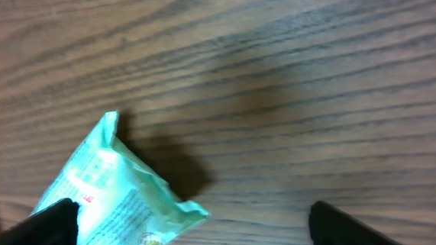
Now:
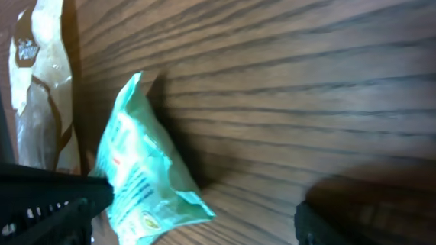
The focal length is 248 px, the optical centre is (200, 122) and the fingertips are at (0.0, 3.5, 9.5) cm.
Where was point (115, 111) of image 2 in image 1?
[91, 150]
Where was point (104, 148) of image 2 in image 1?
[66, 191]
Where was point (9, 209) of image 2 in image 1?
out of view
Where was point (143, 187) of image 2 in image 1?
[141, 211]
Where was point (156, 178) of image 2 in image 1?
[153, 199]
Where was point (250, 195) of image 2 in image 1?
[221, 197]
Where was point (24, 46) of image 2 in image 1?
out of view
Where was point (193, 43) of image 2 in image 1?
[157, 83]
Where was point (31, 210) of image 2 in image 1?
out of view
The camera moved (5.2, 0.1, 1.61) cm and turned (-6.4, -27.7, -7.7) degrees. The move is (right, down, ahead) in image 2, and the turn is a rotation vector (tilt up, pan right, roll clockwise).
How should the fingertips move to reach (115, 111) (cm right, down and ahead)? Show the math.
In image 1: (91, 150)
Lens distortion: small
Without the rotation = (91, 150) rotated by (6.4, 27.7, 7.7) degrees = (216, 115)
Shift in x = 216 - 115 = 101 px
Pixels from centre = 216 - 200 = 16 px
Depth = (focal length · move right - pixels from centre · move ahead) / shift = (248 · 5.2 - 16 · 1.61) / 101 = (1289.6 - 25.76) / 101 = 1263.84 / 101 = 12.5 cm
Right of the camera = (x - centre x) · depth / focal length = (115 - 200) · 12.5 / 248 = -4.3 cm
Down from the camera = (y - centre y) · depth / focal length = (111 - 122) · 12.5 / 248 = -0.6 cm
Offset = (right, down, depth) - fingertips = (-4.3, -0.6, 12.5) - (0.0, 3.5, 9.5) = (-4.3, -4.1, 3.0) cm
Is that point where the fingertips would close? no
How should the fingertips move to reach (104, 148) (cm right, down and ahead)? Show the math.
In image 1: (66, 191)
Lens distortion: small
Without the rotation = (66, 191) rotated by (6.4, 27.7, 7.7) degrees = (193, 147)
Shift in x = 193 - 104 = 89 px
Pixels from centre = 193 - 200 = -7 px
Depth = (focal length · move right - pixels from centre · move ahead) / shift = (248 · 5.2 - (-7) · 1.61) / 89 = (1289.6 - (-11.27)) / 89 = 1300.87 / 89 = 14.6 cm
Right of the camera = (x - centre x) · depth / focal length = (104 - 200) · 14.6 / 248 = -5.7 cm
Down from the camera = (y - centre y) · depth / focal length = (148 - 122) · 14.6 / 248 = 1.5 cm
Offset = (right, down, depth) - fingertips = (-5.7, 1.5, 14.6) - (0.0, 3.5, 9.5) = (-5.7, -2.0, 5.1) cm
Is that point where the fingertips would close? no
